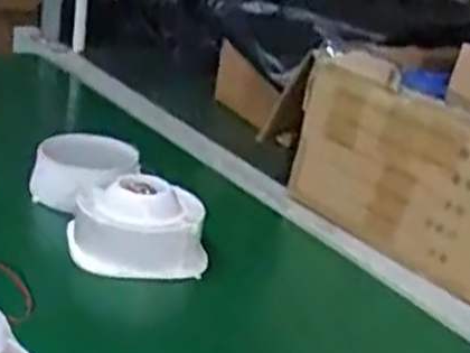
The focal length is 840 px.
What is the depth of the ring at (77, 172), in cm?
91.0
